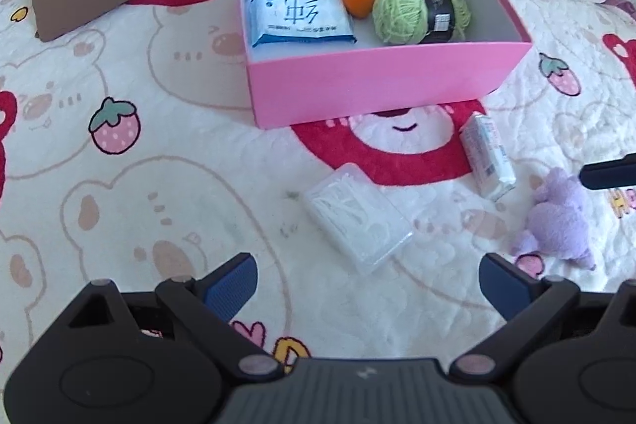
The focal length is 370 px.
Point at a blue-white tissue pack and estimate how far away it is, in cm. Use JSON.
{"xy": [298, 19], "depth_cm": 41.0}
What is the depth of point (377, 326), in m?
0.30
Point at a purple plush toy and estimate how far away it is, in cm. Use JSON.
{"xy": [557, 214], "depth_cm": 34.3}
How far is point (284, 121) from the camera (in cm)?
36.1
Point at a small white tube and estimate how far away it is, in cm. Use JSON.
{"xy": [487, 155], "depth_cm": 36.3}
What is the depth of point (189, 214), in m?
0.31
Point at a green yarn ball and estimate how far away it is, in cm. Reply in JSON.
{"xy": [423, 13], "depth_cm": 38.4}
